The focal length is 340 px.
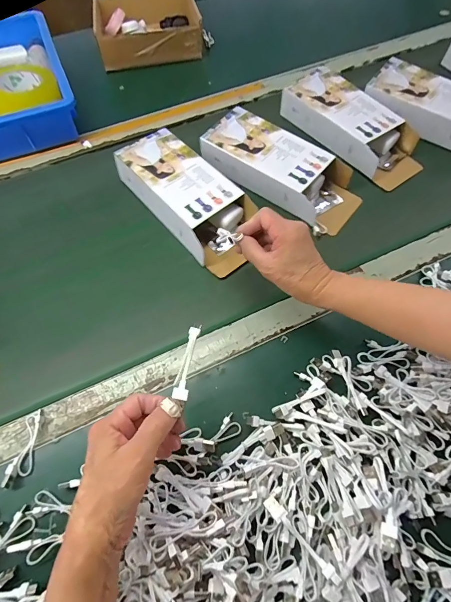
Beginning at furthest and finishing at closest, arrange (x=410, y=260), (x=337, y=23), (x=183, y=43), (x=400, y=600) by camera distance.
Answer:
(x=337, y=23) > (x=183, y=43) > (x=410, y=260) > (x=400, y=600)

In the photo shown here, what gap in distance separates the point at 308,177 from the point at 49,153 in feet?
1.458

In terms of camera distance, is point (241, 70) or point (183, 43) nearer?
point (183, 43)

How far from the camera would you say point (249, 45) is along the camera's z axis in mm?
1145

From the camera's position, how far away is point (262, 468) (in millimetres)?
353

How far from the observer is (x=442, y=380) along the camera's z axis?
14.31 inches

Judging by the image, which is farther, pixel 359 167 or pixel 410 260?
pixel 359 167

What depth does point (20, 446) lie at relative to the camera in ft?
1.233

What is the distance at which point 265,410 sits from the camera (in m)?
0.398

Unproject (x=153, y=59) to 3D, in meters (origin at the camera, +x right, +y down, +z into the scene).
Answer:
(-0.147, -0.491, 0.701)

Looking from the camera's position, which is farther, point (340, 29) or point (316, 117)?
point (340, 29)

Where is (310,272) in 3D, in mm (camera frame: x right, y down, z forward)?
(92, -30, 374)

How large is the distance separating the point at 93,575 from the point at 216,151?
0.529 m

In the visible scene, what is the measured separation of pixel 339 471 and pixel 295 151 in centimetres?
43.7

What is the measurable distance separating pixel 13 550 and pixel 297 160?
0.579 m

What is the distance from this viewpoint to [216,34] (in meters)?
1.125

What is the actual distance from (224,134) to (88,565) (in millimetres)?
550

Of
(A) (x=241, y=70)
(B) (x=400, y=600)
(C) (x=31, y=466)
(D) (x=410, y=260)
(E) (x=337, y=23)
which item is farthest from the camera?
(A) (x=241, y=70)

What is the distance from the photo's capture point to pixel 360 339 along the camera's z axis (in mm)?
437

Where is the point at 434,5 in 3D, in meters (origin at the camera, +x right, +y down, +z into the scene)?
(0.561, -0.791, 0.943)

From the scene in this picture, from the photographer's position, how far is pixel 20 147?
57.8 centimetres

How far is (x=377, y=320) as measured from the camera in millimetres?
350

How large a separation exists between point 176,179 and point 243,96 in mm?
299
